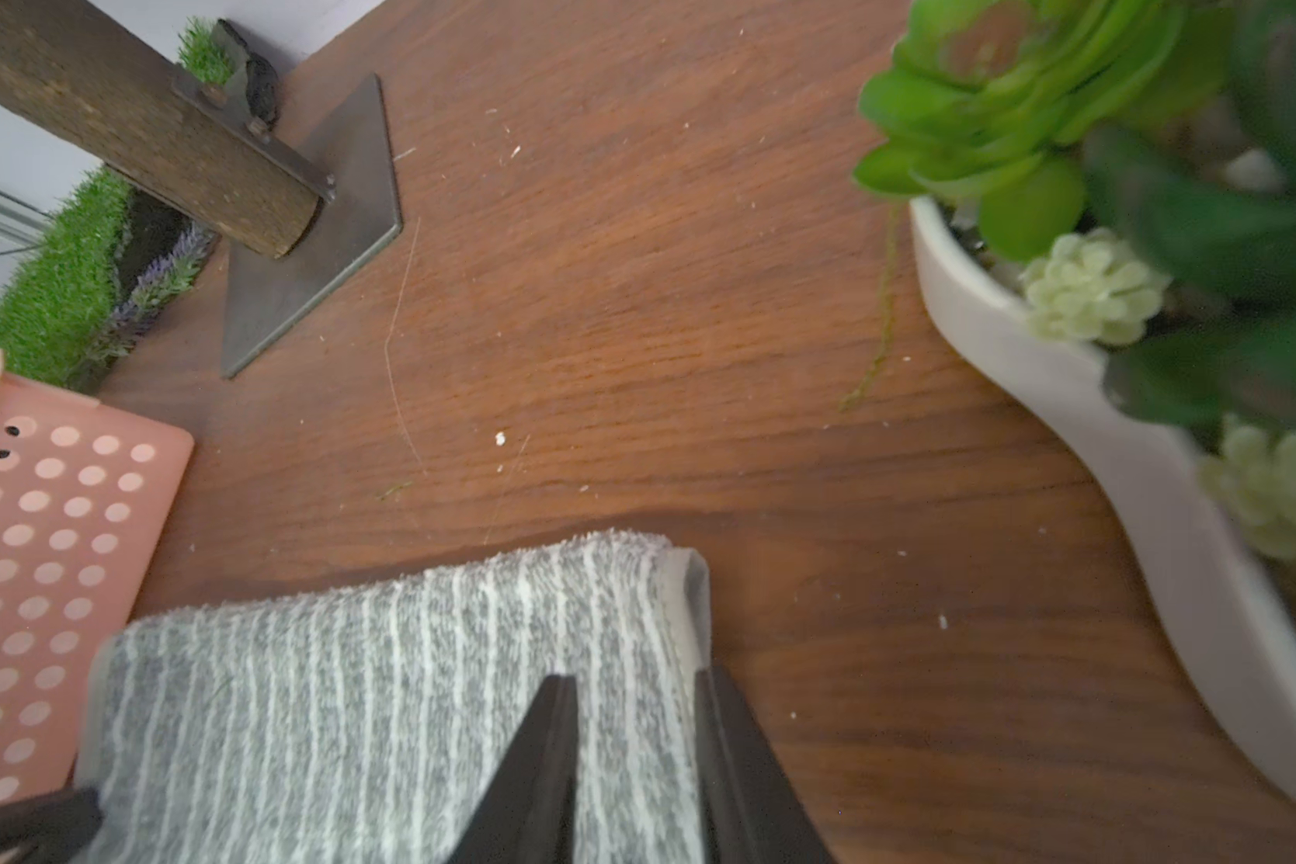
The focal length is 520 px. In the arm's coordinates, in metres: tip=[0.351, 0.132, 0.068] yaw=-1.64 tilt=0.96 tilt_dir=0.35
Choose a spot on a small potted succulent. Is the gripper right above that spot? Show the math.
Small potted succulent: at (1105, 99)
Going straight down, the gripper lands at: (691, 683)
Gap right in the picture: about 0.090 m
Gap up in the picture: about 0.082 m
Picture right, in the arm's axes = (cos(yaw), sin(yaw)) = (cos(-1.64), sin(-1.64)) = (-0.069, -0.998)
Picture up, in the arm's axes = (-sin(yaw), cos(yaw)) = (0.998, -0.069)
Move = gap right * picture right + gap up * picture up = 0.090 * (-0.069, -0.998) + 0.082 * (0.998, -0.069) = (0.076, -0.095) m
Goal = tip + move = (0.351, 0.132) + (0.076, -0.095) = (0.427, 0.037) m
Length of the move = sqrt(0.076^2 + (-0.095)^2) = 0.122 m
Lined up (within 0.02 m)? 0.122 >= 0.02, so no
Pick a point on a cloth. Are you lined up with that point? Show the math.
Cloth: at (303, 726)
Going straight down, the gripper lands at: (691, 683)
Gap right in the picture: about -0.139 m
Gap up in the picture: about -0.019 m
Picture right, in the arm's axes = (cos(yaw), sin(yaw)) = (cos(-1.64), sin(-1.64)) = (-0.069, -0.998)
Picture up, in the arm's axes = (-sin(yaw), cos(yaw)) = (0.998, -0.069)
Move = gap right * picture right + gap up * picture up = -0.139 * (-0.069, -0.998) + (-0.019) * (0.998, -0.069) = (-0.009, 0.140) m
Goal = tip + move = (0.351, 0.132) + (-0.009, 0.140) = (0.342, 0.272) m
Length of the move = sqrt((-0.009)^2 + 0.140^2) = 0.140 m
Lined up (within 0.02 m)? 0.140 >= 0.02, so no
